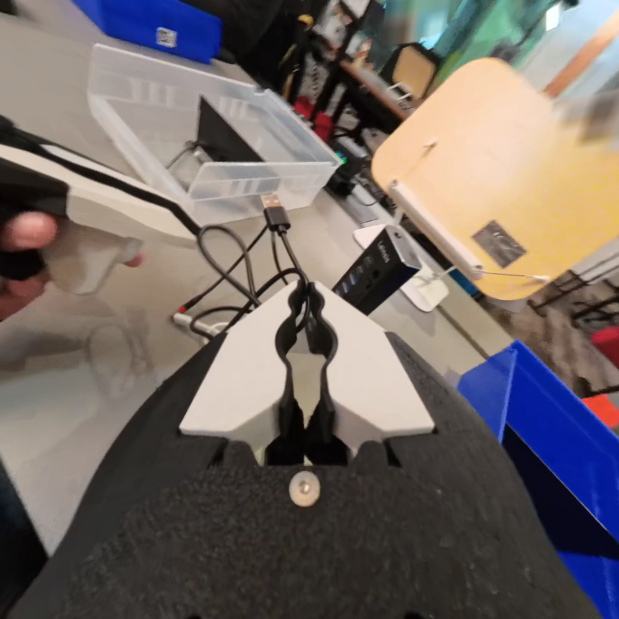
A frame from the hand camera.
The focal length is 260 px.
Looking through the camera, the point at column 410, row 167 is about 44 cm away.
Relative to the camera, the point at column 35, row 325 is deeper than the point at column 128, row 188 by 5 cm.
The distance of the point at column 35, row 325 from the point at column 410, row 167 is about 52 cm.
Between the point at column 8, row 144 and the point at column 53, row 336, the one more in the foreground is the point at column 8, row 144.
The point at column 167, row 373 sits 24 cm from the camera.
